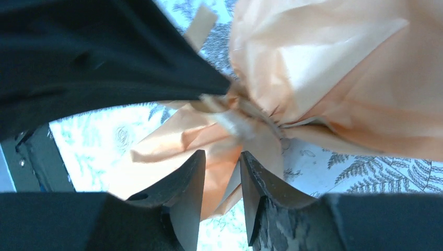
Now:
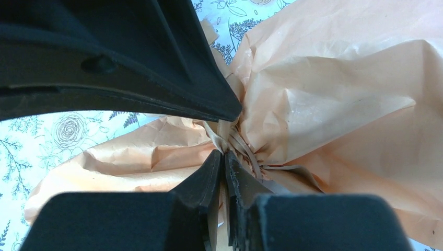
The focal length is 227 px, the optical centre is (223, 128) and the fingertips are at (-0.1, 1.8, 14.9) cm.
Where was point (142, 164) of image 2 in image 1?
[176, 148]
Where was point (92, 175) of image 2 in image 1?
[141, 165]
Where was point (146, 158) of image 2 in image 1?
[177, 143]
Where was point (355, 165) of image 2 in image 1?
[370, 103]
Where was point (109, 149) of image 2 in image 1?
[147, 144]
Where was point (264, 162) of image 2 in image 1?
[281, 121]
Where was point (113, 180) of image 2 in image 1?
[158, 164]
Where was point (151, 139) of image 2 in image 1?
[177, 127]
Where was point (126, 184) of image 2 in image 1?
[168, 166]
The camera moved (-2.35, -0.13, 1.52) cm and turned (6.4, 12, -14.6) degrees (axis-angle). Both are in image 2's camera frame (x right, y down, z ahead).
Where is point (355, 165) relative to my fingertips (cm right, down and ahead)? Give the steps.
Same point in image 1: (370, 103)
Lens distortion: small
Without the rotation = (370, 103) rotated by (-6.4, -12, 14.6) degrees = (309, 158)
Shift in x = 309 - 355 = -46 px
Pixels from centre = 309 - 223 = 86 px
Depth = (focal length * move right - pixels from centre * move ahead) / shift = (227 * (-2.35) - 86 * 1.52) / (-46) = (-533.45 - 130.72) / (-46) = -664.17 / (-46) = 14.4 cm
Right of the camera = (x - centre x) * depth / focal length = (355 - 223) * 14.4 / 227 = 8.4 cm
Down from the camera = (y - centre y) * depth / focal length = (165 - 128) * 14.4 / 227 = 2.3 cm
From the fingertips = (right, down, depth) - fingertips = (8.4, 2.3, 14.4) - (-0.1, 1.8, 14.9) = (8.5, 0.5, -0.5) cm
Is that point where the fingertips would close? no
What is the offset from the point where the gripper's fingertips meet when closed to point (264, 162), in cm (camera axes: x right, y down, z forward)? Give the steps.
Same point in image 1: (281, 121)
Lens distortion: small
Without the rotation = (281, 121) rotated by (-6.4, -12, 14.6) degrees = (230, 155)
Shift in x = 230 - 264 = -34 px
Pixels from centre = 230 - 223 = 7 px
Depth = (focal length * move right - pixels from centre * move ahead) / shift = (227 * (-2.35) - 7 * 1.52) / (-34) = (-533.45 - 10.64) / (-34) = -544.09 / (-34) = 16.0 cm
Right of the camera = (x - centre x) * depth / focal length = (264 - 223) * 16.0 / 227 = 2.9 cm
Down from the camera = (y - centre y) * depth / focal length = (162 - 128) * 16.0 / 227 = 2.4 cm
From the fingertips = (right, down, depth) - fingertips = (2.9, 2.4, 16.0) - (-0.1, 1.8, 14.9) = (3.0, 0.6, 1.1) cm
Is that point where the fingertips would close? maybe
